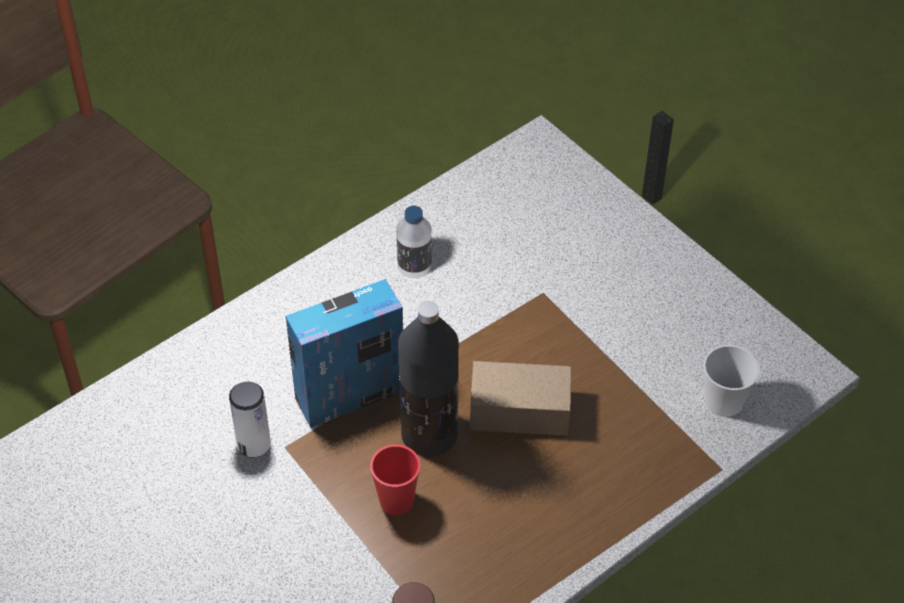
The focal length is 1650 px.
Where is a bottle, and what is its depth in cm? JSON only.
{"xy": [428, 382], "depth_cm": 239.9}
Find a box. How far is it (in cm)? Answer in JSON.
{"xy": [346, 351], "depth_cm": 247.9}
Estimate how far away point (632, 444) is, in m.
2.57
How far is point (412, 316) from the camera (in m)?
2.72
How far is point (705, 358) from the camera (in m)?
2.56
